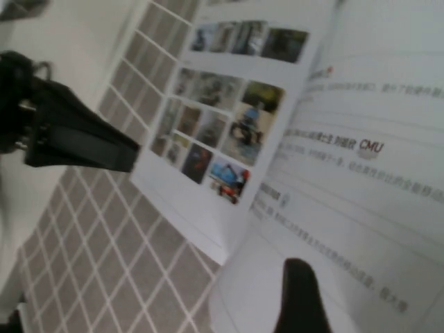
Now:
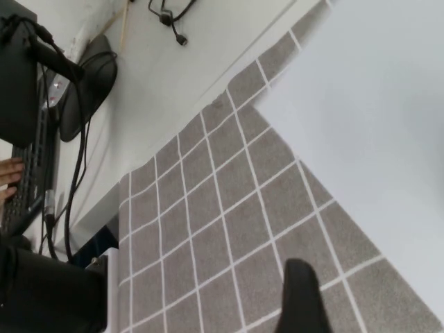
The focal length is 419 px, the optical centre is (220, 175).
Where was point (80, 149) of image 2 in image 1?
out of view
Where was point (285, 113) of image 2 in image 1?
hidden
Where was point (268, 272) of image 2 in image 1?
[113, 259]
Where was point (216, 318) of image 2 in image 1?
[90, 304]
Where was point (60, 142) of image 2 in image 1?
out of view
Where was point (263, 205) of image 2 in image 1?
[105, 222]
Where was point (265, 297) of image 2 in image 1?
[113, 274]
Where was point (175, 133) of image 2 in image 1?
[47, 203]
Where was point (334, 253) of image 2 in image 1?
[141, 229]
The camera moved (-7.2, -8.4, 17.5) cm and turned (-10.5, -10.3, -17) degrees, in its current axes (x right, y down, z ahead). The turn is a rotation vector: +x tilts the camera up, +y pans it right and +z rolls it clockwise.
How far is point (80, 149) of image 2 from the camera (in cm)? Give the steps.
In image 1: out of view, so can't triangulate
Depth ≈ 60.9 cm
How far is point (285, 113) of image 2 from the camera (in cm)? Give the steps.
In image 1: hidden, so can't triangulate
Depth ≈ 34.2 cm
